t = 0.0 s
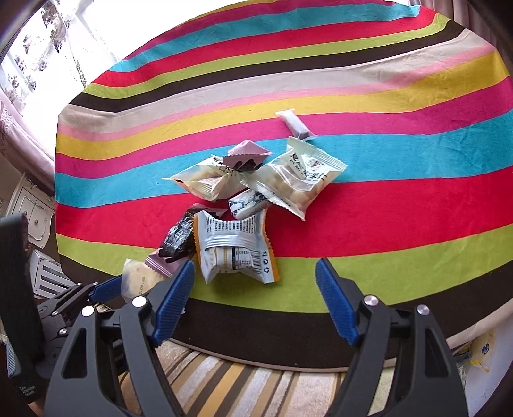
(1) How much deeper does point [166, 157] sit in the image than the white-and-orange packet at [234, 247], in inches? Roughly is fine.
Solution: approx. 5 inches
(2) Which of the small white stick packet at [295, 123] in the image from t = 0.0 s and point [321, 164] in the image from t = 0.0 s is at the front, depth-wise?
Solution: point [321, 164] in the image from t = 0.0 s
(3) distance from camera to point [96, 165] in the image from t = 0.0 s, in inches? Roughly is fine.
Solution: approx. 13 inches
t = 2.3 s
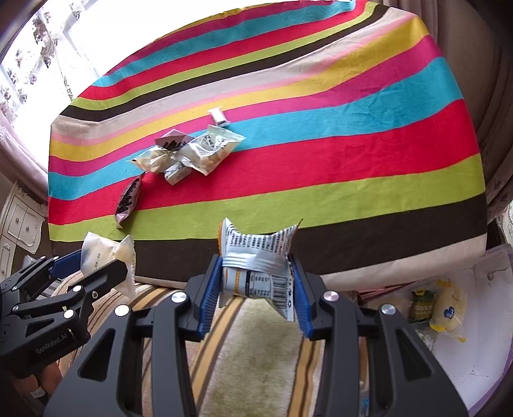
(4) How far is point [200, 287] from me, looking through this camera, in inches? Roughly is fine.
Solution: approx. 3 inches
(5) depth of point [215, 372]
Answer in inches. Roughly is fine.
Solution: approx. 4 inches
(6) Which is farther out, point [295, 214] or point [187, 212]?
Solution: point [187, 212]
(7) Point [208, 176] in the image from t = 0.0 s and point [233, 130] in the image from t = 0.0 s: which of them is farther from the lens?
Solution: point [233, 130] in the image from t = 0.0 s
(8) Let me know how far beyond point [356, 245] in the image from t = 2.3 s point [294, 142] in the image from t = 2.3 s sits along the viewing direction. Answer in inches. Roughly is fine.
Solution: approx. 3 inches
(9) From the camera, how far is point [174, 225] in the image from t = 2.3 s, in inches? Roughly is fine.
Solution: approx. 8 inches
